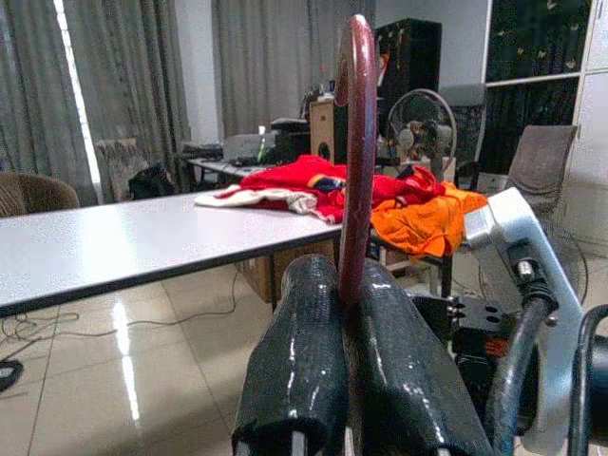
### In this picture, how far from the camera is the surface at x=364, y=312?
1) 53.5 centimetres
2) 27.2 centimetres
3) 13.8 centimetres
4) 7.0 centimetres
4)

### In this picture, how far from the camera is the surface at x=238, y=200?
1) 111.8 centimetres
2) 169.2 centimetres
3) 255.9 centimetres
1)

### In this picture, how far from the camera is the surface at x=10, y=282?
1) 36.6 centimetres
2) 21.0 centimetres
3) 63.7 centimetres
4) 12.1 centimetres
3)

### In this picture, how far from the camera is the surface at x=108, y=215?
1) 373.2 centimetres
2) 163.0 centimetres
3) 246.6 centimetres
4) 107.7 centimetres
4)

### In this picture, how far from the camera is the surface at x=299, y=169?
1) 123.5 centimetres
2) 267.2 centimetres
1)

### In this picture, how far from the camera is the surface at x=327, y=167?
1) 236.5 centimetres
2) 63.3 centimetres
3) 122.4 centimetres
3)

